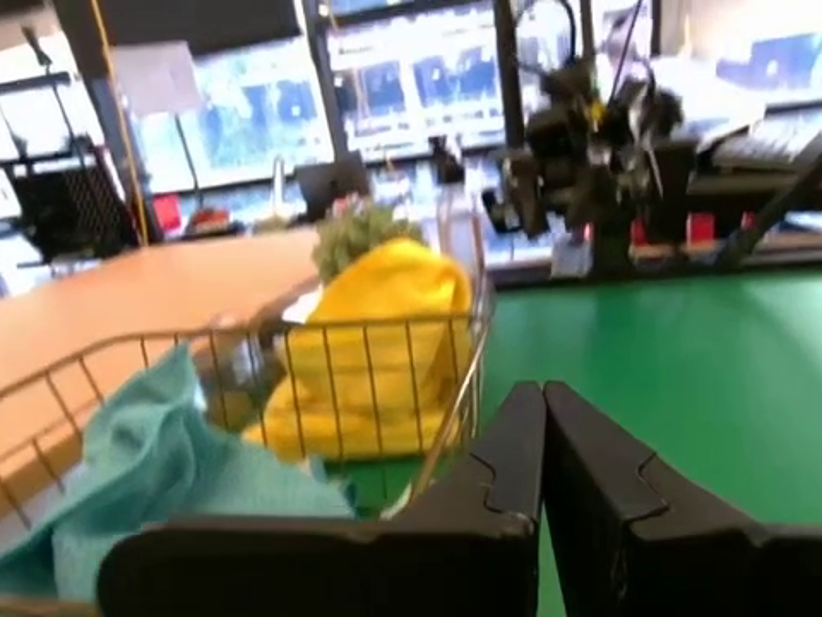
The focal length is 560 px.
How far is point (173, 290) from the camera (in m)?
1.010
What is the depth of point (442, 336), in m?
0.388
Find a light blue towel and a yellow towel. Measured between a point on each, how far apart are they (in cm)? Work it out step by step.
Light blue towel: pixel (170, 470), depth ≈ 25.5 cm
Yellow towel: pixel (403, 288), depth ≈ 39.7 cm
Difference across the image ≈ 12.8 cm
Depth difference = 39.7 - 25.5 = 14.2 cm
Straight-line distance = sqrt(difference across the image^2 + depth difference^2) = sqrt(12.8^2 + 14.2^2) = 19.1 cm
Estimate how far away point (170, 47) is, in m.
3.379
